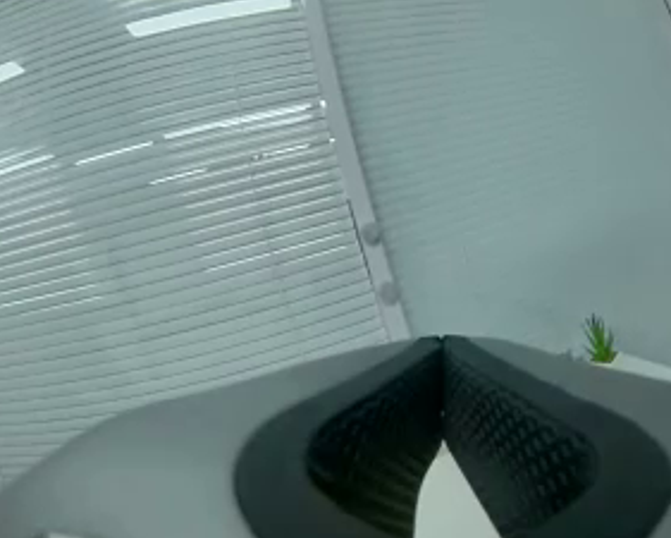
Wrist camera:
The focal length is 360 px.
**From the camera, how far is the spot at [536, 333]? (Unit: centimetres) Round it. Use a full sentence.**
The spot at [536, 333] is at a depth of 68 centimetres.

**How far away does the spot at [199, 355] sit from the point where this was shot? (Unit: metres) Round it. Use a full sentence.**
The camera is separated from the spot at [199, 355] by 0.64 metres.

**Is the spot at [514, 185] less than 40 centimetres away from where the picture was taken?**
no

